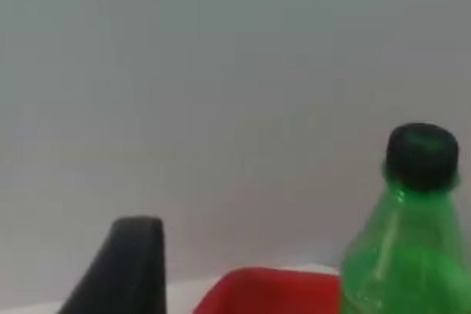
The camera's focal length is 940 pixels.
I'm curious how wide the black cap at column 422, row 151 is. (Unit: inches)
About 1.1 inches across.

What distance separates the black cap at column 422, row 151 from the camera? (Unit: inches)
The camera is 15.4 inches from the black cap at column 422, row 151.

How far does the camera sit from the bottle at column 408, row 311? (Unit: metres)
Close to 0.409 metres.

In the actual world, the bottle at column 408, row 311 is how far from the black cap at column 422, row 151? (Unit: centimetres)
I get 7.4 centimetres.

